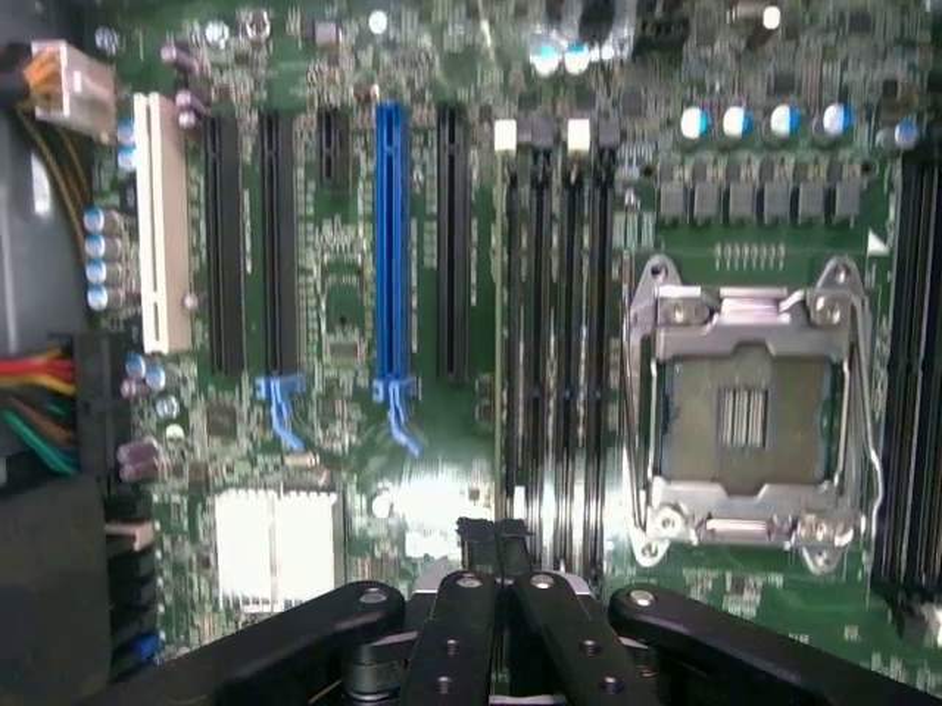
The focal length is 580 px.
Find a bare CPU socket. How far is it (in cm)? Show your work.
Position in the image: (744, 414)
Edges: (752, 287), (752, 544)
Span in pixels = 544 − 287 = 257 px
Physical span ≈ 8.5 cm
Distance = focal length × physical span / span in pixels = 580 × 8.5 / 257 = 19.2 cm
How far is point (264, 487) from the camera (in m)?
0.21
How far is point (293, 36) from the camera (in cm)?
19.8
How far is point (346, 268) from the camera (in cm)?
20.3
